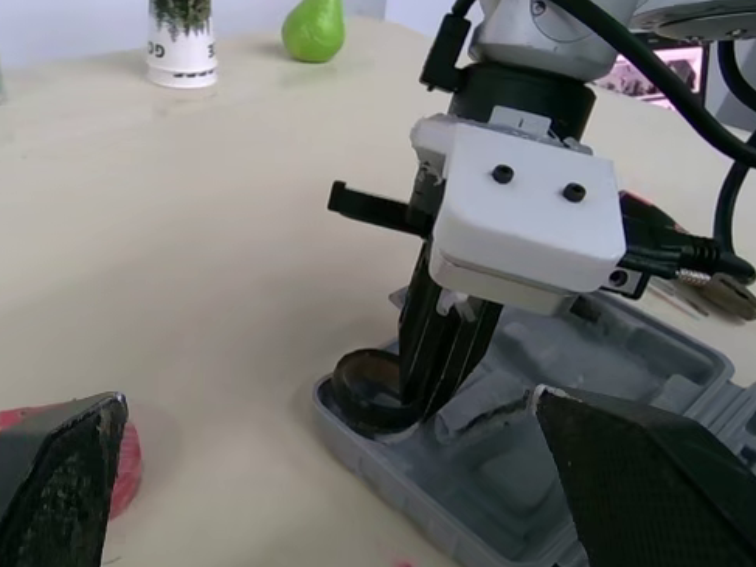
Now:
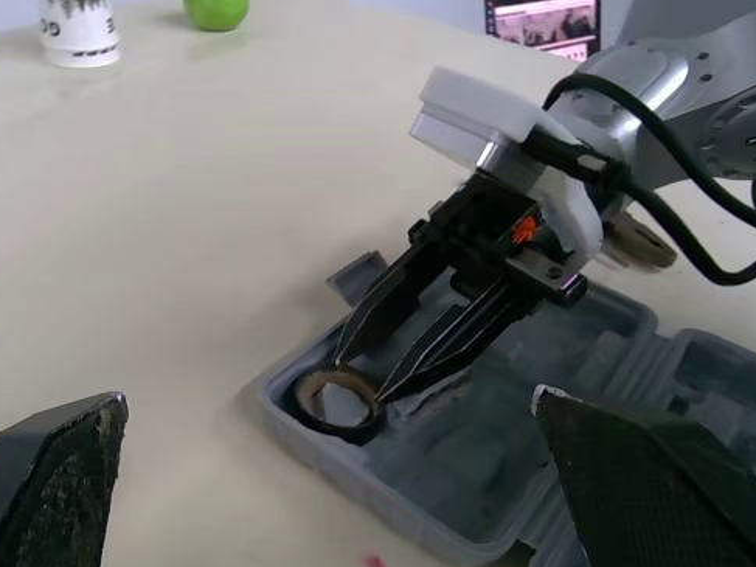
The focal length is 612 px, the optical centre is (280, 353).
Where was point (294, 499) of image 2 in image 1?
[334, 499]
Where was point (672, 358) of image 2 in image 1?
[747, 407]
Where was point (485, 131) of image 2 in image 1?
moved
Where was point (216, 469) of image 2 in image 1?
[262, 462]
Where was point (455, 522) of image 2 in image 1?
[493, 540]
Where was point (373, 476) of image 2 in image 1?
[414, 484]
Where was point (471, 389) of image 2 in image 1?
[525, 415]
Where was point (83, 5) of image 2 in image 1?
[188, 30]
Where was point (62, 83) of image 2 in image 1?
[161, 100]
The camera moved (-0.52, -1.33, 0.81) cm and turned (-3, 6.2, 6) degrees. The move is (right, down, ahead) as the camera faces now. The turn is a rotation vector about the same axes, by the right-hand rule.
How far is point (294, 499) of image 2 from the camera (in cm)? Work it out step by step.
In image 1: (334, 499)
Lens distortion: small
With the camera's turn undone = (334, 499) rotated by (3, -6.2, -6) degrees = (281, 462)
Disparity in y = 462 - 499 = -37 px
Pixels from centre = 462 - 353 = 109 px
Depth = (focal length * move down - pixels from centre * move ahead) / disparity = (612 * (-1.33) - 109 * 0.81) / (-37) = (-813.96 - 88.29) / (-37) = -902.25 / (-37) = 24.4 cm
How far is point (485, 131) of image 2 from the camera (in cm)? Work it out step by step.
In image 1: it moved, so can't triangulate
Estimated depth ~ 21.3 cm
